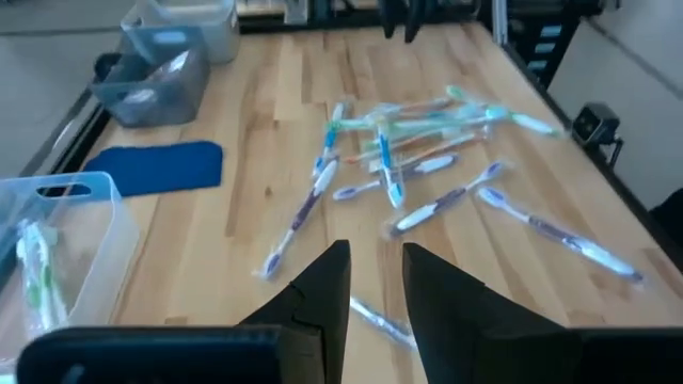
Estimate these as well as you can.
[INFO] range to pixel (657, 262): 0.332 m
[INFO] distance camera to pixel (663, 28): 1.858 m
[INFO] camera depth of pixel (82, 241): 0.375 m
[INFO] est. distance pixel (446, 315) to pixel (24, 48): 2.985 m
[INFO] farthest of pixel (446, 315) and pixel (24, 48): Pixel (24, 48)
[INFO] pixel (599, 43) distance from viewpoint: 2.038 m
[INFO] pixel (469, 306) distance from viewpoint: 0.066 m
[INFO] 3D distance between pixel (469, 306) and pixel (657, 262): 0.390 m
